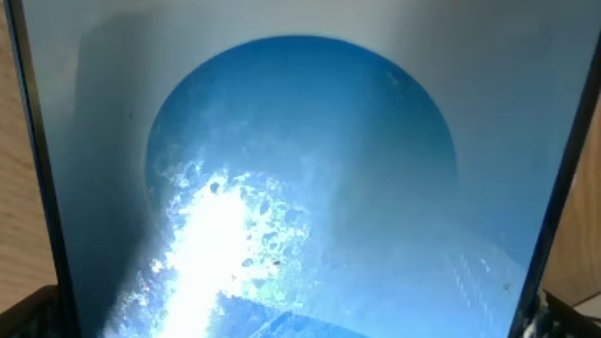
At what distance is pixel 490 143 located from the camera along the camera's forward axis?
0.228 feet

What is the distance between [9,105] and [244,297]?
0.064m

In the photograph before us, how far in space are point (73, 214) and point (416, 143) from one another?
0.049 metres

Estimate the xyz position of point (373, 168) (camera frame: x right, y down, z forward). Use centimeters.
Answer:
(1.0, 0.0, 7.1)

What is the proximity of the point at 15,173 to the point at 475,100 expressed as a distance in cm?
10.3

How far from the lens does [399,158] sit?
0.071 meters

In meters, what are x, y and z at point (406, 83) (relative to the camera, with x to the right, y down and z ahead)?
(0.013, -0.011, 0.066)

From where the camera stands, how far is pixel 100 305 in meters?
0.085

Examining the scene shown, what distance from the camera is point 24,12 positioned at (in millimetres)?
63

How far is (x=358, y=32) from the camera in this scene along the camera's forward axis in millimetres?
62

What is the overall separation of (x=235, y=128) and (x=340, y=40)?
0.057ft

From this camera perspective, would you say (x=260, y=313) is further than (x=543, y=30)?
Yes

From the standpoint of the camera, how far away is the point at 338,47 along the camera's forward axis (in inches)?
2.50

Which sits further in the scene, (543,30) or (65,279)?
(65,279)

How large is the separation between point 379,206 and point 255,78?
24mm

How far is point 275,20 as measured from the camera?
0.062 metres

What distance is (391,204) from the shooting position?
0.074 meters

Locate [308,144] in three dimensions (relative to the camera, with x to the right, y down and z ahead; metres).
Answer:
(0.001, -0.003, 0.070)

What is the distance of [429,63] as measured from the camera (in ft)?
0.211

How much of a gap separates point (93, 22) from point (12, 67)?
1.84 inches

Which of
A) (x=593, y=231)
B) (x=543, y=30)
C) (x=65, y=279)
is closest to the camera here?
(x=543, y=30)

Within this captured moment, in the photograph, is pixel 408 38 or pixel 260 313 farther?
pixel 260 313

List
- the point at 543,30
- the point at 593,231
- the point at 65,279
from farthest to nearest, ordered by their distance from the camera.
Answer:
1. the point at 593,231
2. the point at 65,279
3. the point at 543,30
